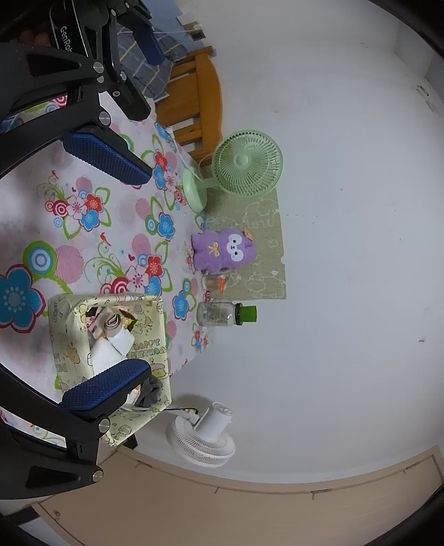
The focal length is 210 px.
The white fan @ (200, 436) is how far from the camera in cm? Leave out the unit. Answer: 60.9
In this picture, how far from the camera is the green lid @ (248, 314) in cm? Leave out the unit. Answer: 62.4
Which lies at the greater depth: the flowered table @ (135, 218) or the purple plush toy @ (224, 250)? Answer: purple plush toy
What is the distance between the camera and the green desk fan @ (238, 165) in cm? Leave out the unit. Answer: 53.1
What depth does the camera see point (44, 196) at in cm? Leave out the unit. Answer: 21.7
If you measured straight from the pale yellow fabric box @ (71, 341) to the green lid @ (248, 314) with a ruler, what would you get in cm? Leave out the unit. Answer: 51.9
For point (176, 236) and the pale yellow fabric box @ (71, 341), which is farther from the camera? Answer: point (176, 236)
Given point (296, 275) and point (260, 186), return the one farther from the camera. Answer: point (296, 275)
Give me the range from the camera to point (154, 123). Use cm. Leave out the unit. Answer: 47.9
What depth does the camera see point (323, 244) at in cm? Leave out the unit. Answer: 66.3
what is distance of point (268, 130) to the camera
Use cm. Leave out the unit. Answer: 70.9
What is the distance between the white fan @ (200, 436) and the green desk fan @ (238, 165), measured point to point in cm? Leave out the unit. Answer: 92.6
